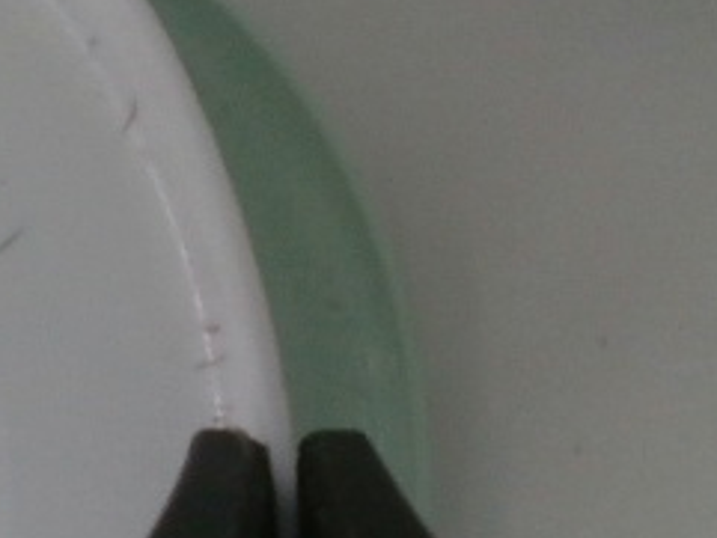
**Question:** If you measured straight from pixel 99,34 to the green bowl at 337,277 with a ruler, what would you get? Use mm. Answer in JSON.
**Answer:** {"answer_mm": 52}

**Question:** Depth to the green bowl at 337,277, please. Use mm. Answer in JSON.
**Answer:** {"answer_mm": 193}

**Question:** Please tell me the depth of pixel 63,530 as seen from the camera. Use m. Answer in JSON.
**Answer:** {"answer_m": 0.136}

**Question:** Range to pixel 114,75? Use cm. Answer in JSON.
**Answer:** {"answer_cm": 19.6}

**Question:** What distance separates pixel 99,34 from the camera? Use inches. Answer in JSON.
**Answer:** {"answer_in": 7.9}

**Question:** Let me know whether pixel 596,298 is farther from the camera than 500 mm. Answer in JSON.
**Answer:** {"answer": false}

